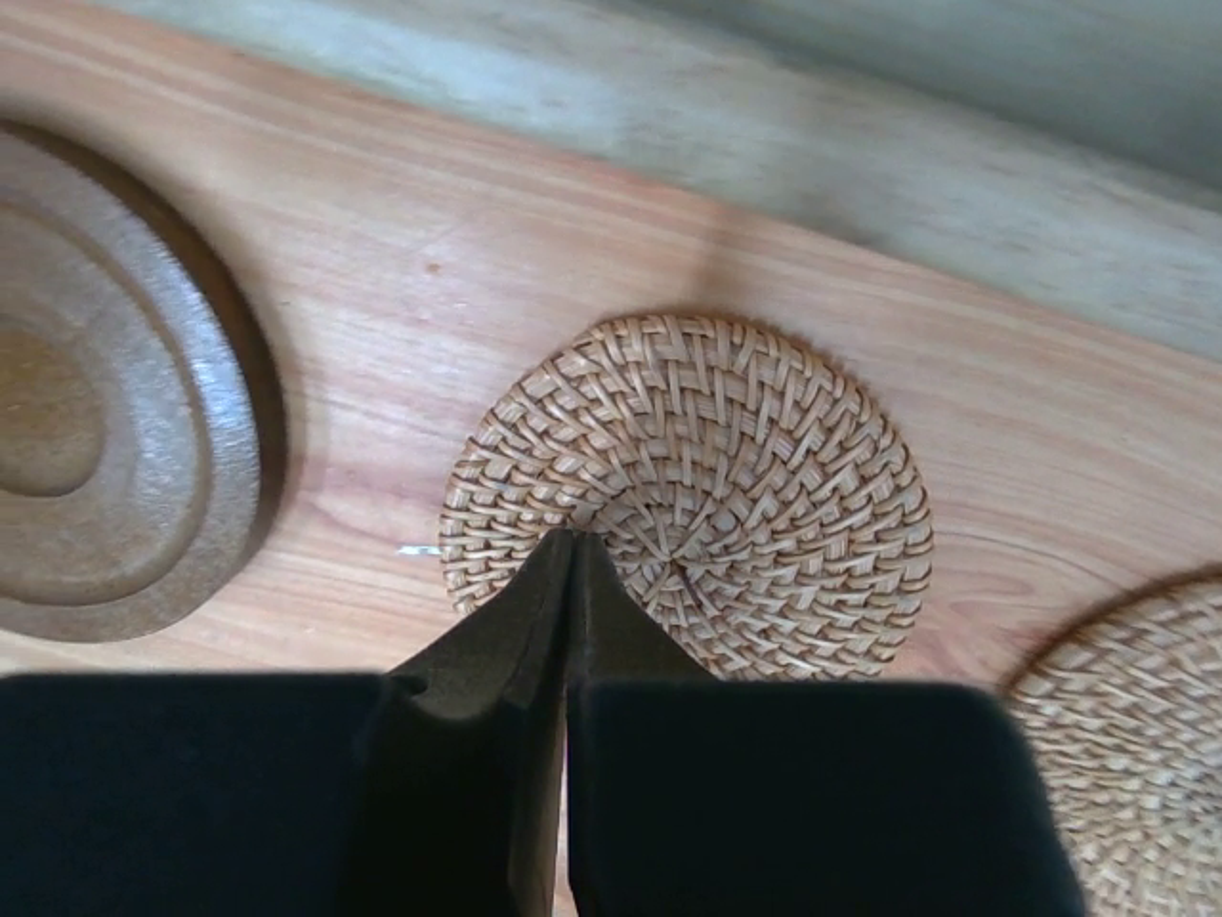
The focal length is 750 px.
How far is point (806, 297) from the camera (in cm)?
13.2
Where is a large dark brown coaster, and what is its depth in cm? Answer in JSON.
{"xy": [142, 415], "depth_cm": 14.5}
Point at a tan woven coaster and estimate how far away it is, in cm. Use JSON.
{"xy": [749, 488], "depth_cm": 14.2}
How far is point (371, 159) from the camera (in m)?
0.131
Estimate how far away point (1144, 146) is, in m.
0.115
